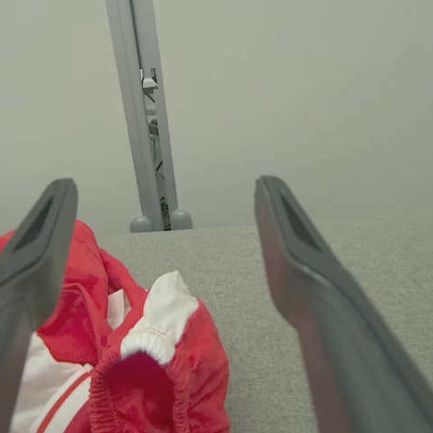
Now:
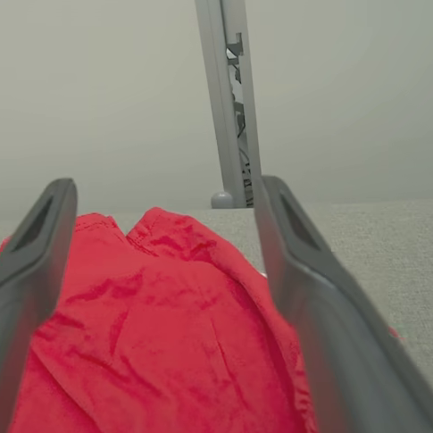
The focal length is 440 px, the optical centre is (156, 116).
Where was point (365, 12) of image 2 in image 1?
[265, 52]
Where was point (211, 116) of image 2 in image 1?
[128, 144]
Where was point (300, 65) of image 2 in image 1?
[209, 97]
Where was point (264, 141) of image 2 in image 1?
[179, 167]
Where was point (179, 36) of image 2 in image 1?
[98, 67]
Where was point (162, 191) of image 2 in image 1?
[81, 216]
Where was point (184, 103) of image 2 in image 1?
[103, 131]
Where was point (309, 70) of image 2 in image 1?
[217, 102]
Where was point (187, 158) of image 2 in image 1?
[106, 184]
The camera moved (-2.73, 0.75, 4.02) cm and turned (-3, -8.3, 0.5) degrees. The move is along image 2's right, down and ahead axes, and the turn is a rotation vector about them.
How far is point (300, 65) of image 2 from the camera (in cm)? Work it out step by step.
In image 1: (209, 97)
Lens distortion: small
With the camera's turn undone = (209, 97) rotated by (3, 8.3, -0.5) degrees = (275, 72)
Shift in x = 275 - 300 = -25 px
Pixels from centre = 275 - 156 = 119 px
Depth = (focal length · move right - pixels from centre · move ahead) / shift = (440 · (-2.73) - 119 · 4.02) / (-25) = (-1201.2 - 478.38) / (-25) = -1679.58 / (-25) = 67.2 cm
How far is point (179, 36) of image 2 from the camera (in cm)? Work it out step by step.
In image 1: (98, 67)
Lens distortion: small
With the camera's turn undone = (98, 67) rotated by (3, 8.3, -0.5) degrees = (161, 44)
Shift in x = 161 - 179 = -18 px
Pixels from centre = 161 - 156 = 5 px
Depth = (focal length · move right - pixels from centre · move ahead) / shift = (440 · (-2.73) - 5 · 4.02) / (-18) = (-1201.2 - 20.1) / (-18) = -1221.3 / (-18) = 67.8 cm
